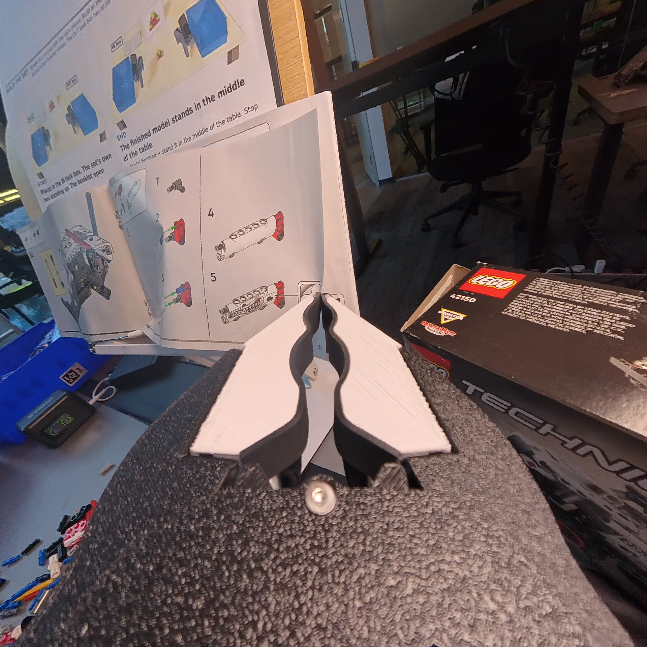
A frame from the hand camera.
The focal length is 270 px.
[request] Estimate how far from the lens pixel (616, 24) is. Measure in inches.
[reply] roughly 70.5 in
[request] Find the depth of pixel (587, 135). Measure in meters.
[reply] roughly 2.386 m
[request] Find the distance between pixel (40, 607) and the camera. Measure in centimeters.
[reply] roughly 25.9 cm
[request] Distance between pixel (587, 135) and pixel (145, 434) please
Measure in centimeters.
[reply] roughly 371.6 cm
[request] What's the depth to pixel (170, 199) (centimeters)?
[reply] roughly 18.5 cm
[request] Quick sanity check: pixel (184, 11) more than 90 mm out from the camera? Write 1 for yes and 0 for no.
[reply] 1
